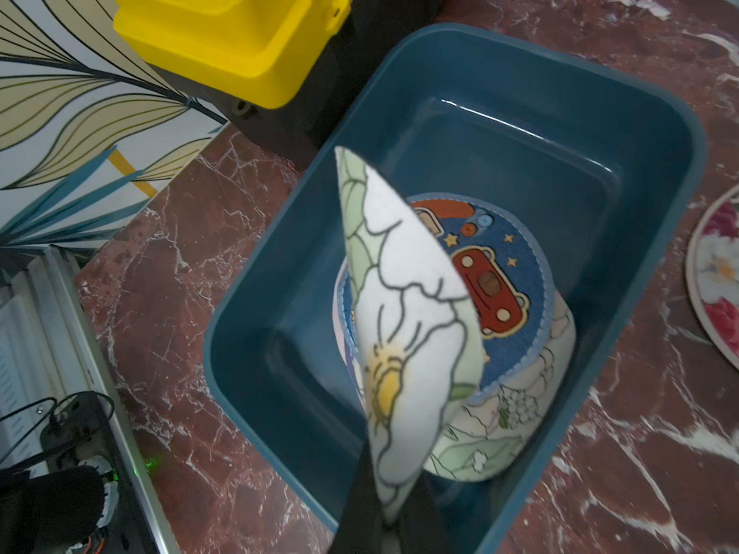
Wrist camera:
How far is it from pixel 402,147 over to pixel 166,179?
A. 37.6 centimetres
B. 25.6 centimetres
A. 37.6 centimetres

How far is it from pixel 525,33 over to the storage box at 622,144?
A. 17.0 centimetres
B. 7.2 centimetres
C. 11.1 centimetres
A. 17.0 centimetres

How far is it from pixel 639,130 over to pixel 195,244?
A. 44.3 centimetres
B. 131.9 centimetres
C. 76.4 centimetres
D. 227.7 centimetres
A. 44.3 centimetres

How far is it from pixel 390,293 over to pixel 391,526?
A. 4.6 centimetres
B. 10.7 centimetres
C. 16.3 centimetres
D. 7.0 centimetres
A. 4.6 centimetres

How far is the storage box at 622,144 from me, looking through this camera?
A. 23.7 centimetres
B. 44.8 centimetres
A. 23.7 centimetres

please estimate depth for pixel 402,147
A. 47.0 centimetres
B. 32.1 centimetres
B. 32.1 centimetres

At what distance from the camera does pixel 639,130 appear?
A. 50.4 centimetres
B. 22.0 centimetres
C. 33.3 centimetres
B. 22.0 centimetres

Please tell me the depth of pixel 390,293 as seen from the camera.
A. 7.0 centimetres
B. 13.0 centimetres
A. 7.0 centimetres

